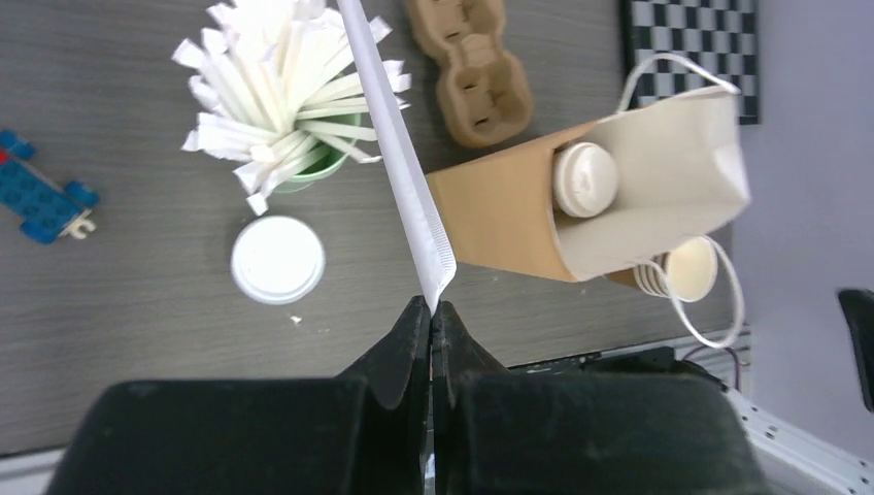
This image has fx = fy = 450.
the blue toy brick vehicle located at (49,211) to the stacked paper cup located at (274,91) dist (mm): 245
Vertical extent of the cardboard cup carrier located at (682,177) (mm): 265
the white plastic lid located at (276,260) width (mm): 92
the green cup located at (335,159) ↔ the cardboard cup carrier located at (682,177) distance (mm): 355
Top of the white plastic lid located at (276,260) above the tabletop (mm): 55
